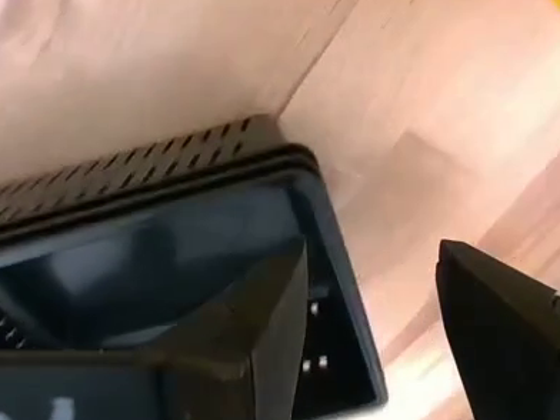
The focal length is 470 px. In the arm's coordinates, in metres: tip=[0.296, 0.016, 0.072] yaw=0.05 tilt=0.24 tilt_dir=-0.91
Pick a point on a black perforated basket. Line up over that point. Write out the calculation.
Black perforated basket: pixel (2, 306)
Where the gripper would land: (333, 110)
Offset right in the picture ~ -0.143 m
Offset up in the picture ~ -0.076 m
Picture right, in the arm's axes = (cos(yaw), sin(yaw)) = (cos(0.05), sin(0.05)) = (0.999, 0.050)
Picture up, in the arm's axes = (-sin(yaw), cos(yaw)) = (-0.050, 0.999)
Move = offset right * picture right + offset up * picture up = -0.143 * (0.999, 0.050) + (-0.076) * (-0.050, 0.999) = (-0.139, -0.083) m
New position = tip + move = (0.296, 0.016) + (-0.139, -0.083) = (0.157, -0.067) m
Distance to move = sqrt((-0.139)**2 + (-0.083)**2) = 0.162 m
Lined up to begin with (within 0.02 m)? 0.162 >= 0.02, so no
